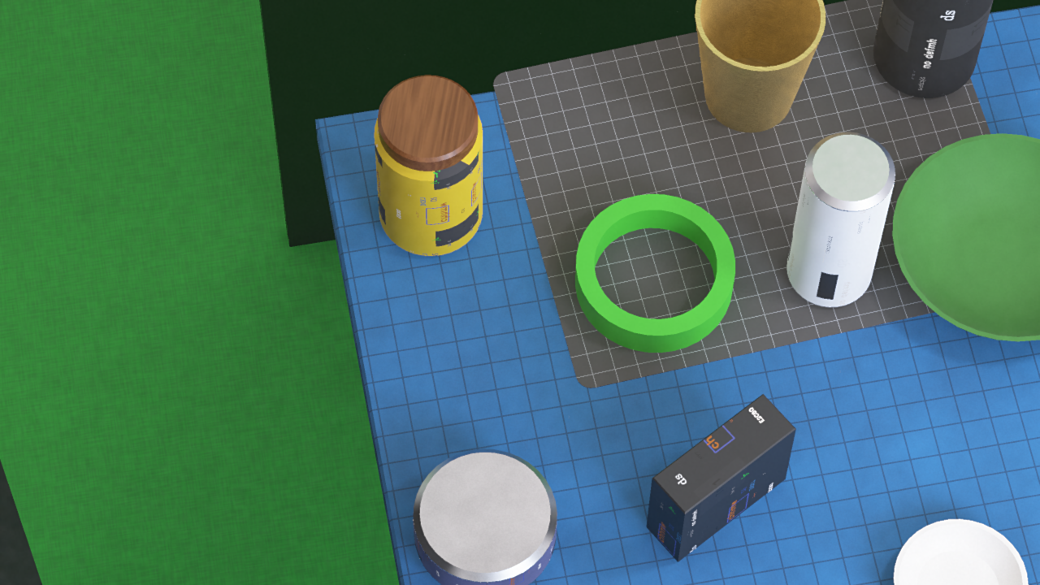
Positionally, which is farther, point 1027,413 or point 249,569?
point 249,569

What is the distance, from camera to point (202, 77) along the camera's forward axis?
9.590ft

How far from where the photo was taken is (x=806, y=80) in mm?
2042

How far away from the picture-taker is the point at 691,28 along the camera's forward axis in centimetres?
263.5

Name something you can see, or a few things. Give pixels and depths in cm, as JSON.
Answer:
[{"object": "jar", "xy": [429, 165], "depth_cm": 187.8}, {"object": "can", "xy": [840, 218], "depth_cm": 186.1}]

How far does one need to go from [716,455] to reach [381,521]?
92.0 cm

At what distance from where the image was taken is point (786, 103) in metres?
1.999

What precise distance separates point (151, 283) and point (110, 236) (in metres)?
0.061

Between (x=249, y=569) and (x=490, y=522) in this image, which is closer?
(x=490, y=522)

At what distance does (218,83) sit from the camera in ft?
9.582

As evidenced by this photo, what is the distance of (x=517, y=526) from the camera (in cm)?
186.3

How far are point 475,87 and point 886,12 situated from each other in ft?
2.361

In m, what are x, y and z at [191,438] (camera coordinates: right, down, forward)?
(-0.286, 0.127, 2.758)

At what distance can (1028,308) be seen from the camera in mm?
1965

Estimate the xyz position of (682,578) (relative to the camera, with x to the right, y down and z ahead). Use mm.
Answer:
(96, 170, 1886)

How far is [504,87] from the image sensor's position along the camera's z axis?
2.038m

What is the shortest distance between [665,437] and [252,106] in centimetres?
106.9
